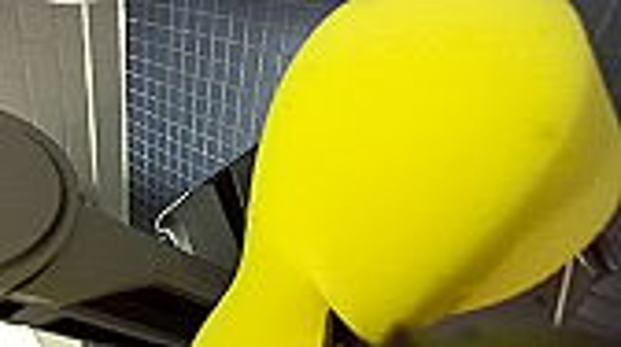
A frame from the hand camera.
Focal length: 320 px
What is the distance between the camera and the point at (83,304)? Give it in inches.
About 9.2 inches from the camera.
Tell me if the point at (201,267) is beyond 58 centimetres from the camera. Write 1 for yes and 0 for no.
0
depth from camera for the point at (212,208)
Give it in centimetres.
Roughly 56.6 centimetres from the viewpoint.
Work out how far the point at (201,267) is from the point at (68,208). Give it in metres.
Approximately 0.116 metres.
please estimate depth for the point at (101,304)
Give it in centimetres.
24.5 centimetres from the camera.
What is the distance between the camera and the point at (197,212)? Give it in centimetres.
Close to 59.1 centimetres.
